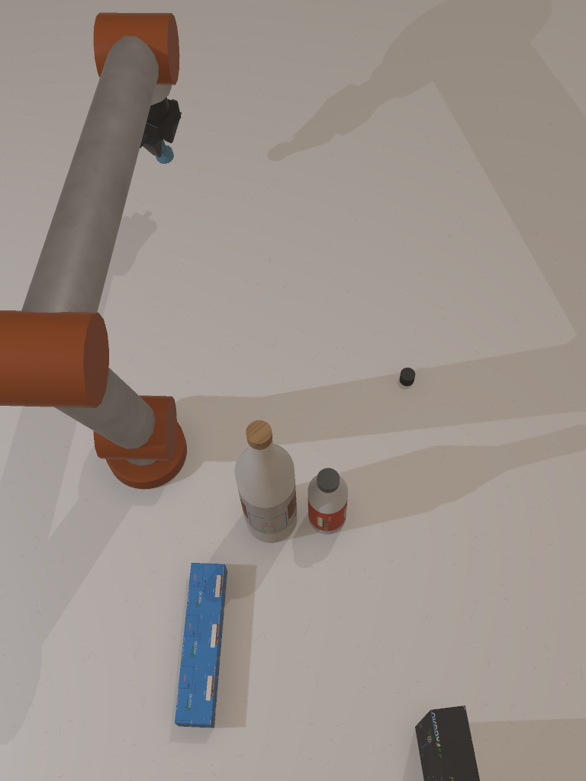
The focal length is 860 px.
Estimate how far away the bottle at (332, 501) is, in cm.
115.4
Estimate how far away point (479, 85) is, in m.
1.64
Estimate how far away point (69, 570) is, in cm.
122.1
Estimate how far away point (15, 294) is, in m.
1.44
